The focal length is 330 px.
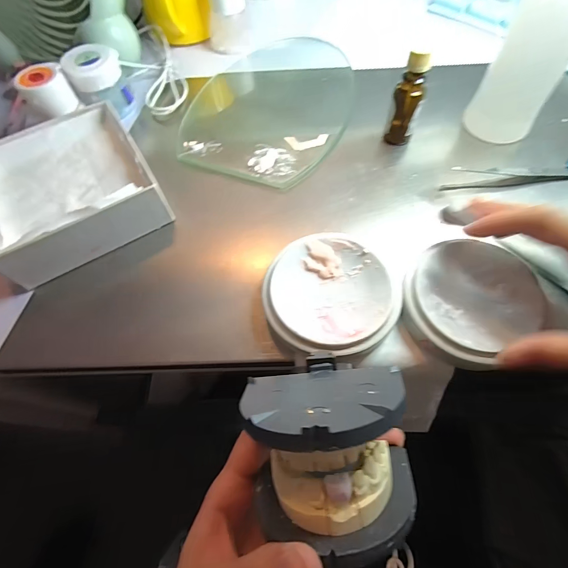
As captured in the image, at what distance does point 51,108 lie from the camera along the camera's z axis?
0.982ft

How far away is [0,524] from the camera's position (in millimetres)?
652

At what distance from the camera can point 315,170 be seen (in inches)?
11.84

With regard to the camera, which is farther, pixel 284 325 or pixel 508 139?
pixel 508 139

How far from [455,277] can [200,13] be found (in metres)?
0.407

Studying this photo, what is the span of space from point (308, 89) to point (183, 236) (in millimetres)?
213

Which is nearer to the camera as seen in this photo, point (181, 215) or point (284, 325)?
point (284, 325)

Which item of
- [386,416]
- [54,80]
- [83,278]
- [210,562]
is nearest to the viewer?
[386,416]

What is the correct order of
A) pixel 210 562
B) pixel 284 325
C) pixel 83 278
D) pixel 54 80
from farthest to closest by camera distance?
pixel 54 80 > pixel 83 278 > pixel 284 325 > pixel 210 562

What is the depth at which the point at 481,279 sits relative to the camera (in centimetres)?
23.0

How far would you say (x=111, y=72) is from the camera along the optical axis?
1.079 feet

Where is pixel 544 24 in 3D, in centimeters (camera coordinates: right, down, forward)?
(19.0, -18.7, 24.8)

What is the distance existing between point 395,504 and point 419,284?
0.135m

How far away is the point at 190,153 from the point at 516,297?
289 millimetres

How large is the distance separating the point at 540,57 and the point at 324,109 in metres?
0.178

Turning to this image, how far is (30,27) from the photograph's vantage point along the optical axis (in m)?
0.353

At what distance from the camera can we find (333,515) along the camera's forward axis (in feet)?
0.382

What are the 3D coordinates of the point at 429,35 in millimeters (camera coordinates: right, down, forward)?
(181, -306, 423)

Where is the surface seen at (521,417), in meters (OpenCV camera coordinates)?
(0.332, 0.188, 0.447)

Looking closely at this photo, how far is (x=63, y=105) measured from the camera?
0.305 metres

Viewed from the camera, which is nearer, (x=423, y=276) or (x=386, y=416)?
(x=386, y=416)

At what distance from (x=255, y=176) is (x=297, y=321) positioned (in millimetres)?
148

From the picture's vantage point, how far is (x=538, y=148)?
1.019 feet
